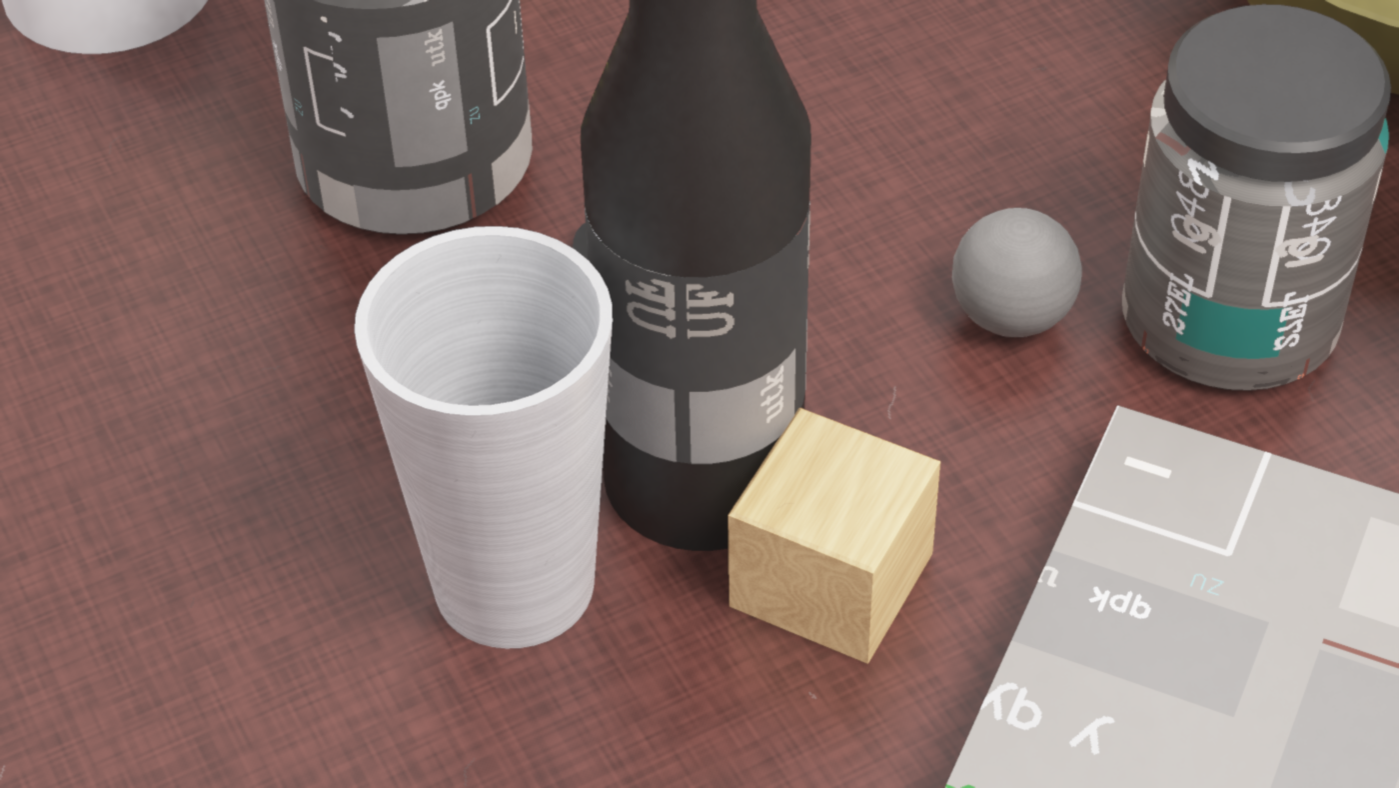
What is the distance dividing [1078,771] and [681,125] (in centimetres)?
19.8

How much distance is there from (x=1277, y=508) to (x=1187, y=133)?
10.9cm

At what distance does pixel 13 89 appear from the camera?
0.886m

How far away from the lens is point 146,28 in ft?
2.938

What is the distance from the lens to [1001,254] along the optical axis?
30.50 inches

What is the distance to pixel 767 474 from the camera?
27.96 inches

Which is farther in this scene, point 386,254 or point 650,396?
point 386,254

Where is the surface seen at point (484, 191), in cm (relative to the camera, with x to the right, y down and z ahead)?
(-6.9, -6.5, 82.7)

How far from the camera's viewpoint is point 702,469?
720mm

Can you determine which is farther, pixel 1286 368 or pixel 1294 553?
pixel 1286 368

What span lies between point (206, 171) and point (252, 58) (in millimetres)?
57

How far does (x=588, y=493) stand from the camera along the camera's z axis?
689mm

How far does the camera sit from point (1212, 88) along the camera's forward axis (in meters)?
0.723

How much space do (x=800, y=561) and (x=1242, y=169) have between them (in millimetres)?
166

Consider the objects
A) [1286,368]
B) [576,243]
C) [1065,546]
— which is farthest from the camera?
[576,243]

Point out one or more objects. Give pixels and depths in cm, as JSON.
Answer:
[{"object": "cup", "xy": [499, 462], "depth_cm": 65.2}, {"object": "jar", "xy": [1255, 196], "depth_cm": 72.0}]

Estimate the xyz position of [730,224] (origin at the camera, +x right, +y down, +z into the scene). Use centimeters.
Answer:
(0.8, -4.3, 64.9)

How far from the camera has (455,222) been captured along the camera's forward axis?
0.829 m
